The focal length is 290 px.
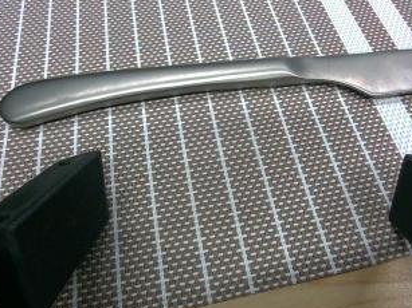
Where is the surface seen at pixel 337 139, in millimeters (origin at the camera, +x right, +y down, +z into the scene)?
(48, -5, 103)

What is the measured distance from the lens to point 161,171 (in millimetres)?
100

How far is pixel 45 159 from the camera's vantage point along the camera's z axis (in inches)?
4.08

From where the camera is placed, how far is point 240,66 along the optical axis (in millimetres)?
111

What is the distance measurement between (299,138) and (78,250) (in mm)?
78

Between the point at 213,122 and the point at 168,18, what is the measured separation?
0.192ft

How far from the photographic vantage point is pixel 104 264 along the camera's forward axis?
88mm

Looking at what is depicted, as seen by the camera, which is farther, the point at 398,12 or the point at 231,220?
the point at 398,12

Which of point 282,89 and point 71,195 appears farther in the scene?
point 282,89

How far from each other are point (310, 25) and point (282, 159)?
0.068m

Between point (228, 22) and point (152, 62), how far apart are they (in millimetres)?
40

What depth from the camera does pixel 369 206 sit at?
0.092m

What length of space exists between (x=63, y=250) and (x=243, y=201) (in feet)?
0.173

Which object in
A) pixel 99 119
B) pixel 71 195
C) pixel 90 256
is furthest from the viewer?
pixel 99 119

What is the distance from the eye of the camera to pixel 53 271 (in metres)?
0.063

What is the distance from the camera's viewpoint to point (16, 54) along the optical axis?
124 millimetres

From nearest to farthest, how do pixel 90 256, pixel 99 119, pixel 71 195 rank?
pixel 71 195
pixel 90 256
pixel 99 119

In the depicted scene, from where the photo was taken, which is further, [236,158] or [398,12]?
[398,12]

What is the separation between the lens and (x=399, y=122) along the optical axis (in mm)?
105

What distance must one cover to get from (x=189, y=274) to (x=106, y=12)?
118mm

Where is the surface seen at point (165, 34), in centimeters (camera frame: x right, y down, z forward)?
(-1.7, -5.2, 12.7)

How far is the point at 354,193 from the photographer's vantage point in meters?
0.094

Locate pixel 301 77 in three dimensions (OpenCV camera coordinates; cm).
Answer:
(3.7, -3.0, 10.9)
